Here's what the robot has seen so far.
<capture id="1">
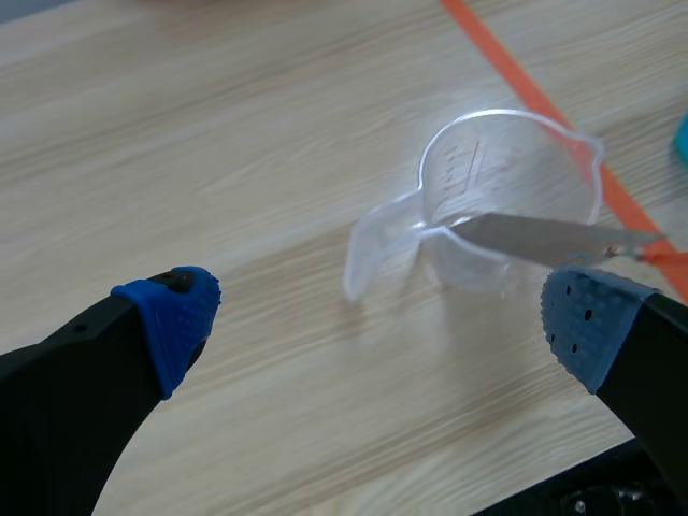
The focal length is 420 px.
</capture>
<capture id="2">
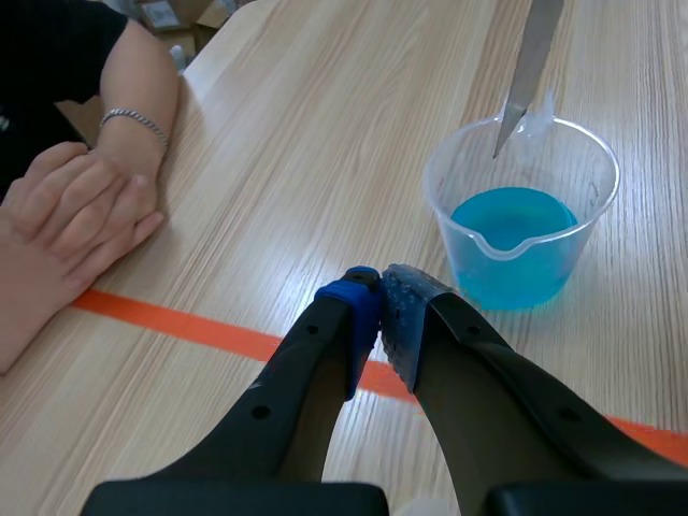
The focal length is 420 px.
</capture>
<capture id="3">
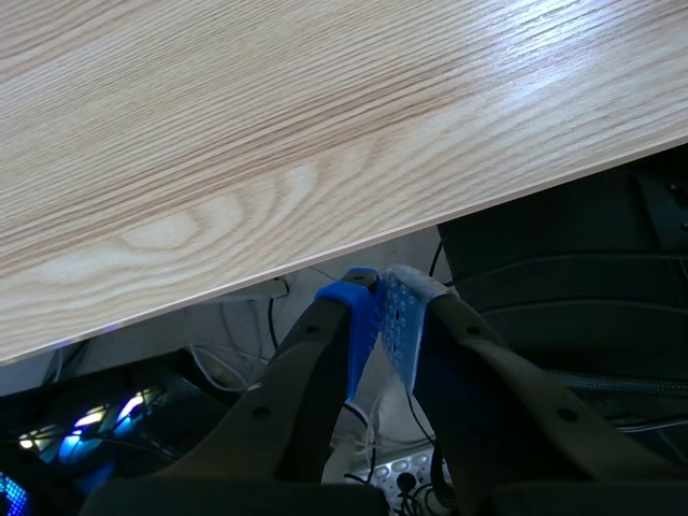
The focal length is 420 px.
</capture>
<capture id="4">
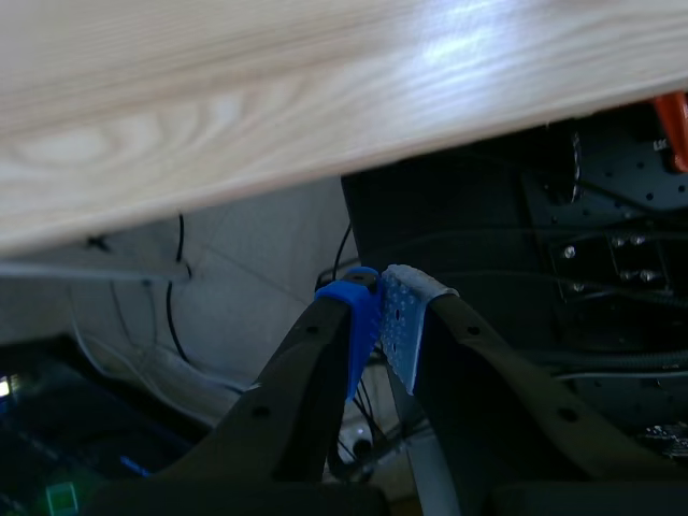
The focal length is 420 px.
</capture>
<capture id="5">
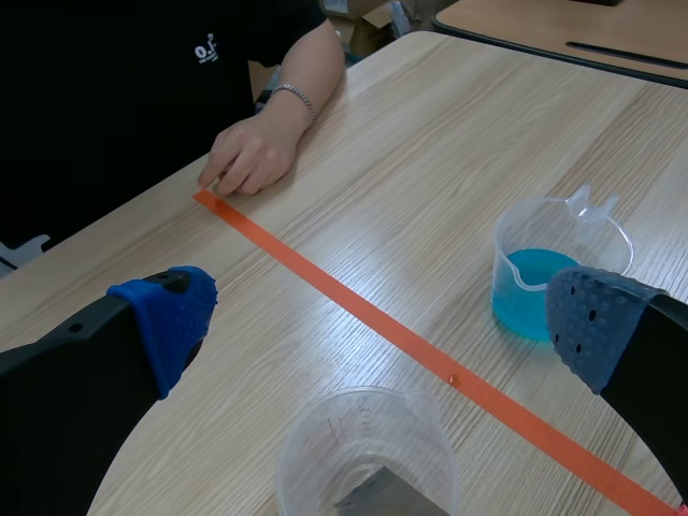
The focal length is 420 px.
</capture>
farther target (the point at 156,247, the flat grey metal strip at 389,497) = point at 156,247
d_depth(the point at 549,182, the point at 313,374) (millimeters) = 121
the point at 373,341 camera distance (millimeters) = 366
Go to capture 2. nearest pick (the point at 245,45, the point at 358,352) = point at 358,352
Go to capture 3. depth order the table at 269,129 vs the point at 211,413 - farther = point at 211,413
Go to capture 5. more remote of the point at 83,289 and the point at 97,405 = point at 83,289
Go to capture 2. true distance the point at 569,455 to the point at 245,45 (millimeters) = 634
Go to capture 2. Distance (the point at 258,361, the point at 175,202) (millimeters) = 210
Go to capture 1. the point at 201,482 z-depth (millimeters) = 254
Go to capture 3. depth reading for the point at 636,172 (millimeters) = 340
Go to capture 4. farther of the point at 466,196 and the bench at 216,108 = point at 466,196
